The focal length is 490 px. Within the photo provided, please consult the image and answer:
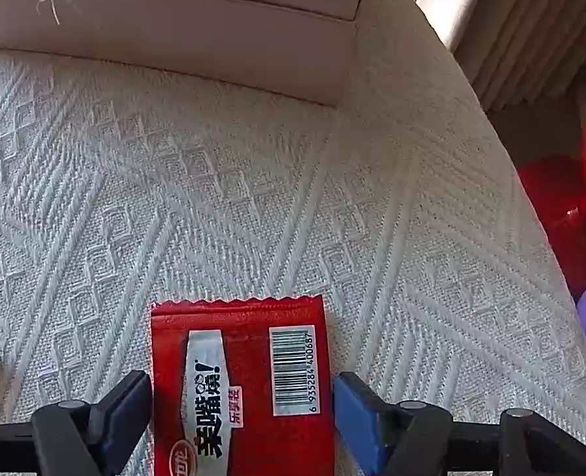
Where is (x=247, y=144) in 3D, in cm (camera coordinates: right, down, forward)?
(-1.8, -3.8, 19.7)

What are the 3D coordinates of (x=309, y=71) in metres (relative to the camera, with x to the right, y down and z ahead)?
(0.007, -0.067, 0.187)

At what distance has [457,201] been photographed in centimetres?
19.5

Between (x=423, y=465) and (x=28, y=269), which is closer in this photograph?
(x=423, y=465)

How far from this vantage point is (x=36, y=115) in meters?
0.198

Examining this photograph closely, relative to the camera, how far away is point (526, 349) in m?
0.175

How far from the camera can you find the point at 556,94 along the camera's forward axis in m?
0.847

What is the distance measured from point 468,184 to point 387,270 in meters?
0.055

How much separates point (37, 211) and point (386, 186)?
14.3cm

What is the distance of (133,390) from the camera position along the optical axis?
0.118 m

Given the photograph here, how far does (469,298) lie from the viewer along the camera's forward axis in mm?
181

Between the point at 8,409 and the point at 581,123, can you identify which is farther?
the point at 581,123

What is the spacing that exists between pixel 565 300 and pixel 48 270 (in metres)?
0.212

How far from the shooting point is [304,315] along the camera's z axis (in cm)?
14.4

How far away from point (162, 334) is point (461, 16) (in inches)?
23.80

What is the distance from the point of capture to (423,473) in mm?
69

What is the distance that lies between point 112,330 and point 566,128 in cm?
94.5

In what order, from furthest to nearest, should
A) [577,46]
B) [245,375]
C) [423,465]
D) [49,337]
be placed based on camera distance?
[577,46]
[49,337]
[245,375]
[423,465]

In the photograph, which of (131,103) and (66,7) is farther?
(131,103)

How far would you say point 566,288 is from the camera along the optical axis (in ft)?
0.618

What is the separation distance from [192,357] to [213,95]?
0.389 ft

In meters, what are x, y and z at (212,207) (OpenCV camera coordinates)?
(-0.031, -0.012, 0.187)

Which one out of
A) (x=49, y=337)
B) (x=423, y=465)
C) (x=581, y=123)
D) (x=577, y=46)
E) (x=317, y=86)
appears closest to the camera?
(x=423, y=465)
